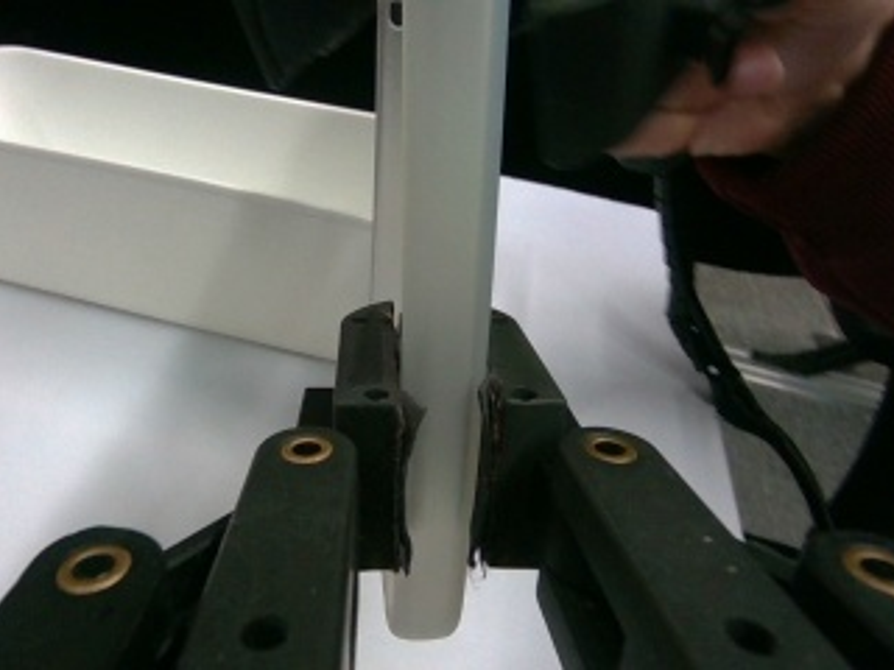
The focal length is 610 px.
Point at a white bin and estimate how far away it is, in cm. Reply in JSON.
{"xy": [149, 194], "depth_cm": 26.0}
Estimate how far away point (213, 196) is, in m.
0.253
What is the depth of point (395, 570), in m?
0.085
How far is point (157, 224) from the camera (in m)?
0.271
